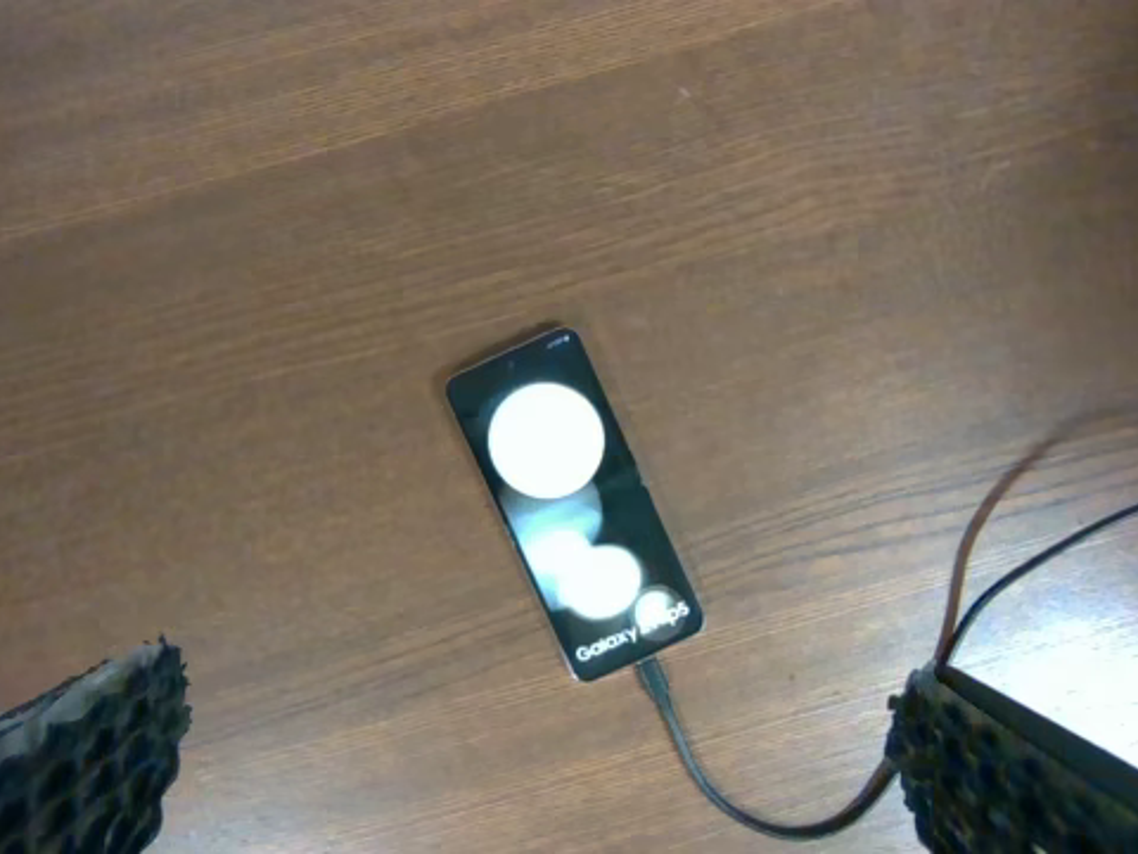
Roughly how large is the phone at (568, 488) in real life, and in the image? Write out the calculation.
Real span ≈ 16.5 cm
Endpoints: (506, 351), (644, 656)
Span in the image = √((644 - 506)² + (656 - 351)²) = 335 px
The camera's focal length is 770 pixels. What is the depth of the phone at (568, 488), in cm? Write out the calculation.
Distance from the camera = focal length · real span / span in the image = 770 · 16.5 / 335 = 37.9 cm
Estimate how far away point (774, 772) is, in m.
0.388
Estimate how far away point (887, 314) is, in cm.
38.7
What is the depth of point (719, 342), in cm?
38.6
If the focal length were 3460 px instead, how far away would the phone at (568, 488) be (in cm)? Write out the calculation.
Distance from the camera = focal length · real span / span in the image = 3460 · 16.5 / 335 = 170.4 cm
